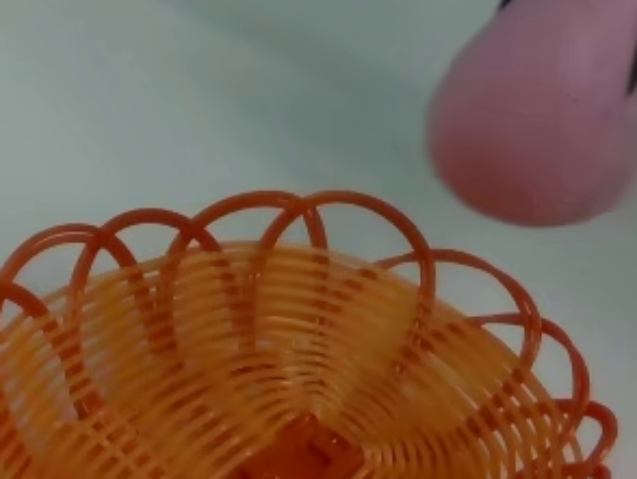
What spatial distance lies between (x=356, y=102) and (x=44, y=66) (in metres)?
0.113

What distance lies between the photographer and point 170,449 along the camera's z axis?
0.894 feet

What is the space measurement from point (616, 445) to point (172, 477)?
12.4 centimetres

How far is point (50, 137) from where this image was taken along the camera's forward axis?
389 millimetres

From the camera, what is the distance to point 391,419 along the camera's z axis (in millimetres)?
297

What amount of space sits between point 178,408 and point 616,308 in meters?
0.163

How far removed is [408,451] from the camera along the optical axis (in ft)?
0.956

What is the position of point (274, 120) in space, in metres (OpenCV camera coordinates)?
(-0.015, -0.040, 0.441)

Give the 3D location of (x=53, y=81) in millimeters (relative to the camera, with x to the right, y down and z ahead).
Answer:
(-86, -51, 421)

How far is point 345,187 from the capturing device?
41.5 cm

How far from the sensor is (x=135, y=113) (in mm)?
418

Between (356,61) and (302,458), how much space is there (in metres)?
0.247

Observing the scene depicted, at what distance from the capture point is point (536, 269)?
40.3 centimetres

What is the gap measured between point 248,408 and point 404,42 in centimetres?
27.5

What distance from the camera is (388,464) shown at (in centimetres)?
28.9

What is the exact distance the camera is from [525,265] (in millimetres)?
404

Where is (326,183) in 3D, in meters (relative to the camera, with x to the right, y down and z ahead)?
(0.002, -0.018, 0.414)

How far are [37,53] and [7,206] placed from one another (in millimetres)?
101
